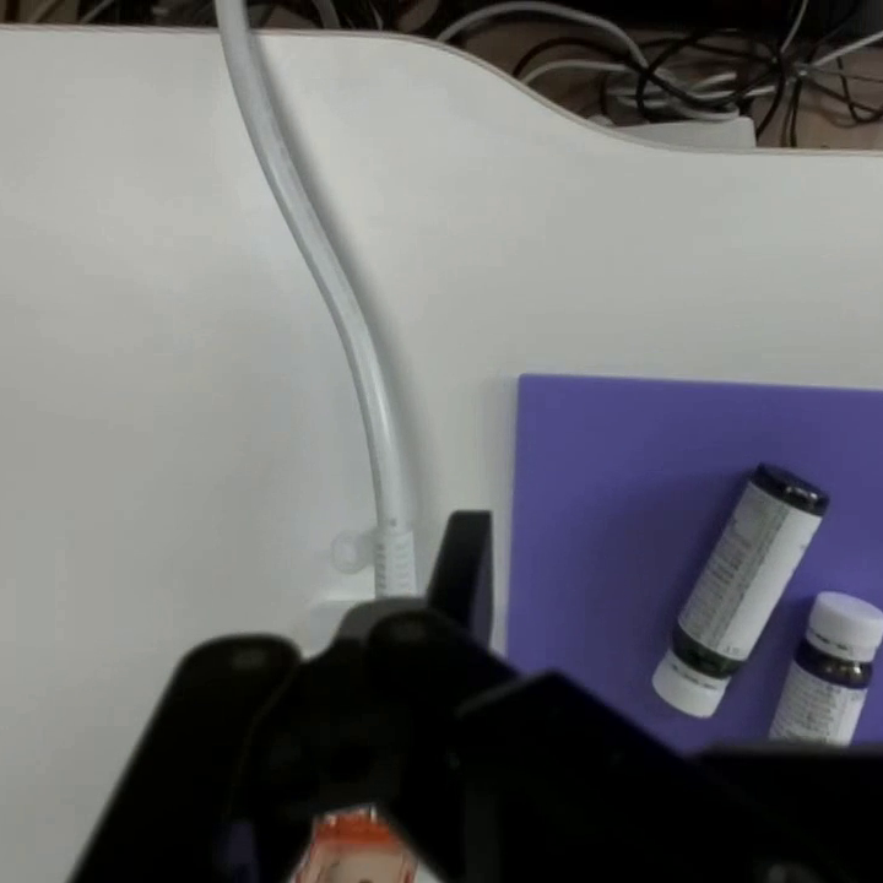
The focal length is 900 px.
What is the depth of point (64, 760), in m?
0.31
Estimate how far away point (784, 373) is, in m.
0.28
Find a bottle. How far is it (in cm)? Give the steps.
Pixel: (829, 670)
Edge pixels: (792, 661), (869, 685)
Size in the image = sqrt((869 - 792)^2 + (685 - 661)^2) = 81 px
Physical size: about 2.3 cm
Distance = focal length * physical size / size in the image = 900 * 2.3 / 81 = 25.6 cm
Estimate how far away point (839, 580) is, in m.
0.29
